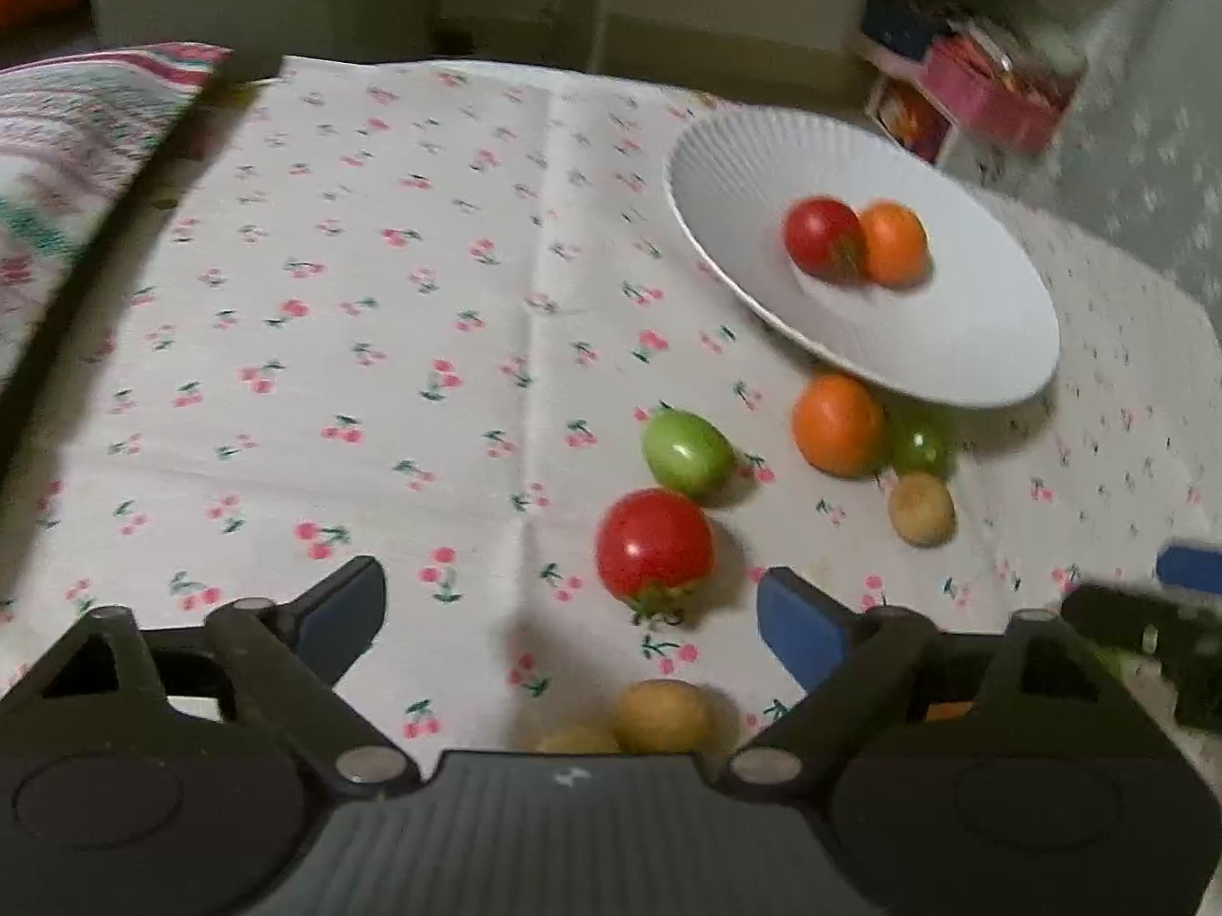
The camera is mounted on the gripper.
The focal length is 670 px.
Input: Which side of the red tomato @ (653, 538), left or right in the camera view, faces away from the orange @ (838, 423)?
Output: left
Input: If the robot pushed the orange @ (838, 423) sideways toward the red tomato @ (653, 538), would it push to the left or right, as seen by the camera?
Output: left
